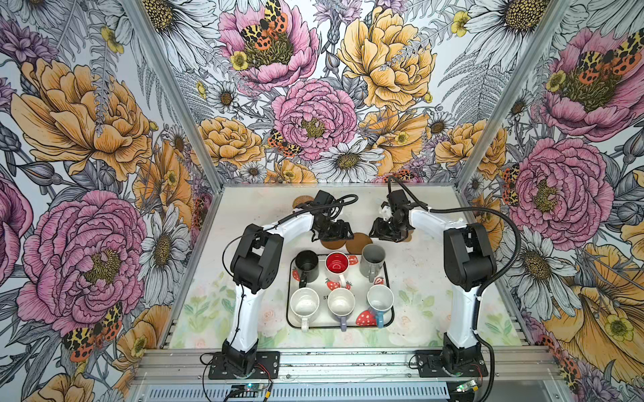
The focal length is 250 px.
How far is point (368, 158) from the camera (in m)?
1.18
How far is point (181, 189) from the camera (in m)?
1.00
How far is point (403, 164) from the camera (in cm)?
120.9
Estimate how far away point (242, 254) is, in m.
0.57
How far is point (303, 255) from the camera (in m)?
0.89
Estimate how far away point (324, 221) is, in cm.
85.7
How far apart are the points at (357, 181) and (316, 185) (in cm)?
20.9
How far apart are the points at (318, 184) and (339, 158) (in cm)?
19.4
